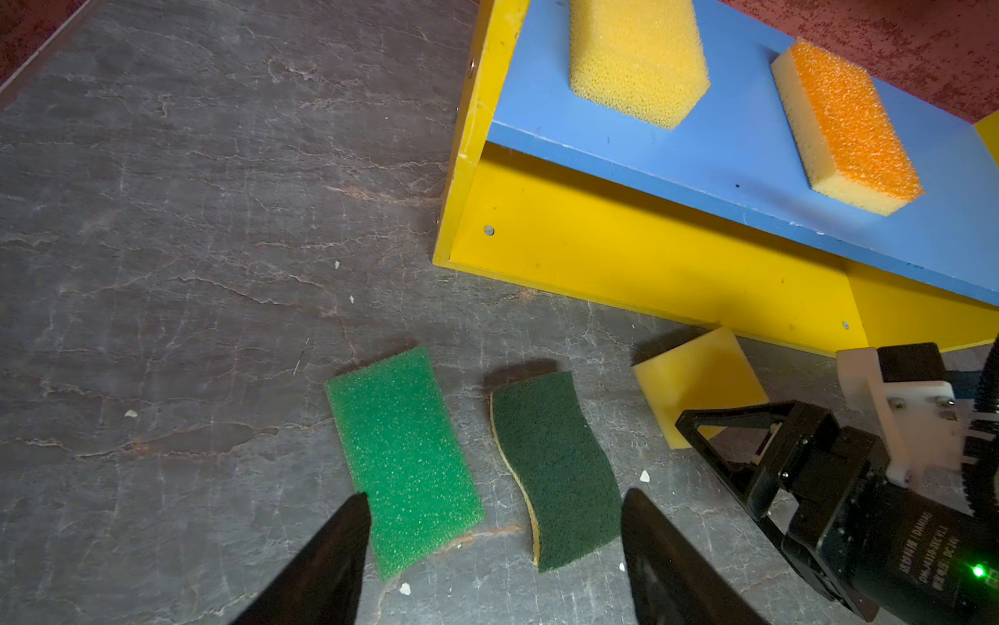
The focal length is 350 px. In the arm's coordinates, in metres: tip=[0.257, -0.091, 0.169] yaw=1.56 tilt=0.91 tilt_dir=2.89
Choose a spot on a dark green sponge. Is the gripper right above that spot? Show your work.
Dark green sponge: at (549, 448)
Spot straight below the gripper: (430, 487)
Gap right in the picture ≈ 0.079 m
Gap up in the picture ≈ 0.022 m
Picture right, in the arm's axes = (cos(yaw), sin(yaw)) = (cos(1.56), sin(1.56)) = (0.011, 1.000)
Picture up, in the arm's axes = (-sin(yaw), cos(yaw)) = (-1.000, 0.011)
Move = gap right * picture right + gap up * picture up = 0.079 * (0.011, 1.000) + 0.022 * (-1.000, 0.011) = (-0.021, 0.079) m
New position = tip + move = (0.257, -0.091) + (-0.021, 0.079) = (0.236, -0.012) m
Length of the move = sqrt((-0.021)^2 + 0.079^2) = 0.082 m
Lined up (within 0.02 m)? 0.082 >= 0.02, so no
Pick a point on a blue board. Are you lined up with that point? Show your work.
Blue board: at (723, 165)
Spot straight below the gripper: (430, 487)
Gap right in the picture ≈ 0.146 m
Gap up in the picture ≈ 0.166 m
Picture right, in the arm's axes = (cos(yaw), sin(yaw)) = (cos(1.56), sin(1.56)) = (0.011, 1.000)
Picture up, in the arm's axes = (-sin(yaw), cos(yaw)) = (-1.000, 0.011)
Move = gap right * picture right + gap up * picture up = 0.146 * (0.011, 1.000) + 0.166 * (-1.000, 0.011) = (-0.164, 0.148) m
New position = tip + move = (0.257, -0.091) + (-0.164, 0.148) = (0.093, 0.057) m
Length of the move = sqrt((-0.164)^2 + 0.148^2) = 0.221 m
Lined up (within 0.02 m)? 0.221 >= 0.02, so no
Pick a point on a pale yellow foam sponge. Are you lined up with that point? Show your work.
Pale yellow foam sponge: at (636, 57)
Spot straight below the gripper: (430, 487)
Gap right in the picture ≈ 0.070 m
Gap up in the picture ≈ 0.187 m
Picture right, in the arm's axes = (cos(yaw), sin(yaw)) = (cos(1.56), sin(1.56)) = (0.011, 1.000)
Picture up, in the arm's axes = (-sin(yaw), cos(yaw)) = (-1.000, 0.011)
Move = gap right * picture right + gap up * picture up = 0.070 * (0.011, 1.000) + 0.187 * (-1.000, 0.011) = (-0.186, 0.072) m
New position = tip + move = (0.257, -0.091) + (-0.186, 0.072) = (0.071, -0.019) m
Length of the move = sqrt((-0.186)^2 + 0.072^2) = 0.199 m
Lined up (within 0.02 m)? 0.199 >= 0.02, so no
